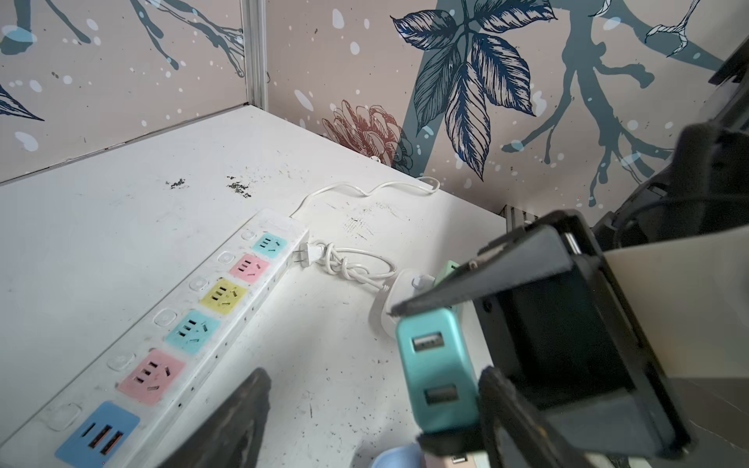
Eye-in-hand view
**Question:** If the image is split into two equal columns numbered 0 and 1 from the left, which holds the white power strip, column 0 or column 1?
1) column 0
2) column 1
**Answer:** 1)

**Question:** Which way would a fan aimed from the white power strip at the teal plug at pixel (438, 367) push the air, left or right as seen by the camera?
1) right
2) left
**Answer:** 1)

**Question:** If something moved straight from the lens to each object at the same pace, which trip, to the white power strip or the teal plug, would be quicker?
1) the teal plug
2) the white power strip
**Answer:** 1)

